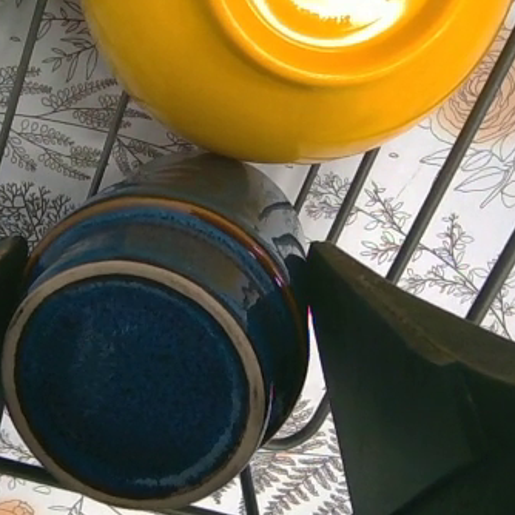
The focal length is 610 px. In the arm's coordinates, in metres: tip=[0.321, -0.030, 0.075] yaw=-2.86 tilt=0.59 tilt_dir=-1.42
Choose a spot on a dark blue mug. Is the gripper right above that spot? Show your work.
Dark blue mug: at (158, 352)
Spot straight below the gripper: (165, 254)
Gap right in the picture: about -0.005 m
Gap up in the picture: about 0.004 m
Picture right, in the arm's axes = (cos(yaw), sin(yaw)) = (cos(-2.86), sin(-2.86)) = (-0.961, -0.278)
Picture up, in the arm's axes = (-sin(yaw), cos(yaw)) = (0.278, -0.961)
Move = gap right * picture right + gap up * picture up = -0.005 * (-0.961, -0.278) + 0.004 * (0.278, -0.961) = (0.006, -0.002) m
Goal = tip + move = (0.321, -0.030) + (0.006, -0.002) = (0.327, -0.032) m
Distance to move = sqrt(0.006^2 + (-0.002)^2) = 0.006 m
Lined up (within 0.02 m)? 0.006 < 0.02, so yes
